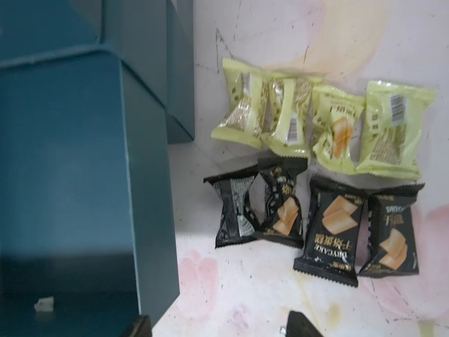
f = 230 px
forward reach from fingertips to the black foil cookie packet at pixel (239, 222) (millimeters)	116
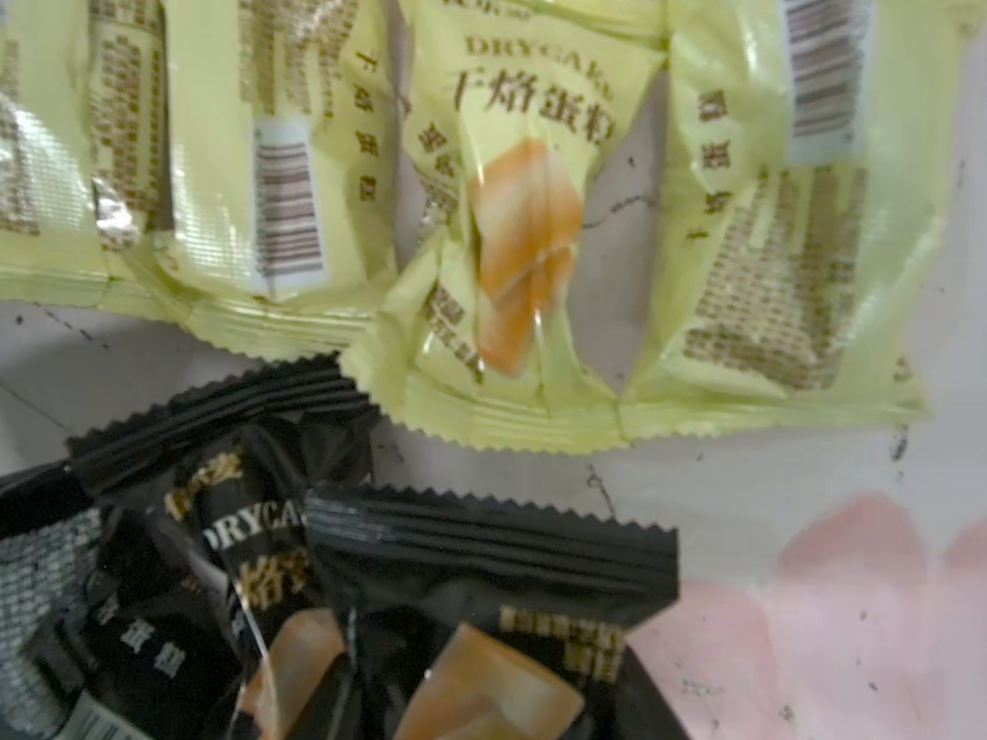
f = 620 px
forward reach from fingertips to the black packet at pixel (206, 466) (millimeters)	18
